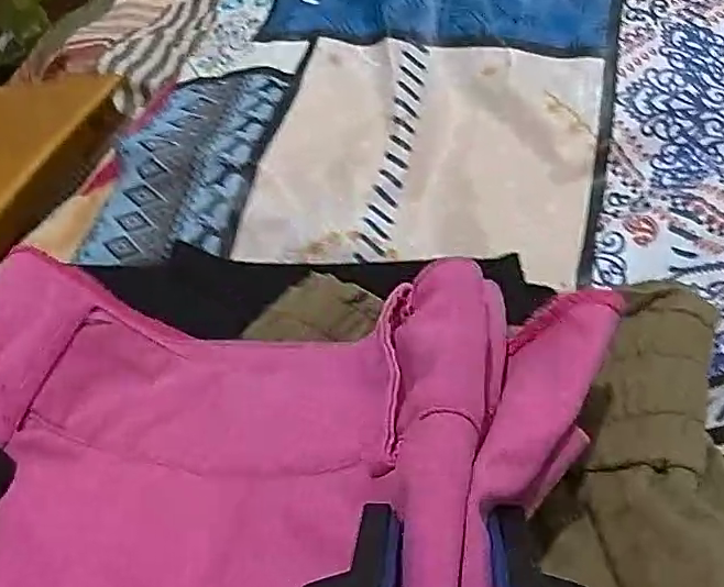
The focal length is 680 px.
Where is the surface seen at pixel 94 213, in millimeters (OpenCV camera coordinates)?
(-145, -45, 347)

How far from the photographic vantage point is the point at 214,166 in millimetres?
330

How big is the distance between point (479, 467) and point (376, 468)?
3.3 cm

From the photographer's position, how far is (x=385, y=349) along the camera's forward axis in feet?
0.562

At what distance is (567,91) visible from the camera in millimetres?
318

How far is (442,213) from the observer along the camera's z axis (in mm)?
318

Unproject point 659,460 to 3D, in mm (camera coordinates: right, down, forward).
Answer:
(67, 37, 140)

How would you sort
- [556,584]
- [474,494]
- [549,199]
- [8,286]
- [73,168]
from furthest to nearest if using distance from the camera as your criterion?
[73,168] > [549,199] > [8,286] > [474,494] > [556,584]

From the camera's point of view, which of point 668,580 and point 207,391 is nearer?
point 668,580

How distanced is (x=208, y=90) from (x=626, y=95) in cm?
22.4

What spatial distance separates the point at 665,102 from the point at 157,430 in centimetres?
26.8

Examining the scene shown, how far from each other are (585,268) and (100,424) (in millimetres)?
200

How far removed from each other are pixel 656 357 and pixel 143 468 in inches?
5.60

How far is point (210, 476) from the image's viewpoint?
0.173 m

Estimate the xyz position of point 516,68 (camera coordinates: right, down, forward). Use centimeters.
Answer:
(7.6, -11.6, 32.8)

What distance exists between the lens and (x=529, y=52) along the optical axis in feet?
1.079

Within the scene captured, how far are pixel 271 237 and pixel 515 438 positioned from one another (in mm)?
202

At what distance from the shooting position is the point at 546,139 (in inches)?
12.42

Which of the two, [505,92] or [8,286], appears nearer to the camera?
[8,286]

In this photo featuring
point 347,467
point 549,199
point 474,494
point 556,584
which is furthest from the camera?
point 549,199

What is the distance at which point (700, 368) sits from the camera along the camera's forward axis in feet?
0.494

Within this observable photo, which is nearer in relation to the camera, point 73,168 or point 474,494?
point 474,494

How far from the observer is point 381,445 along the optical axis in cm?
15.6
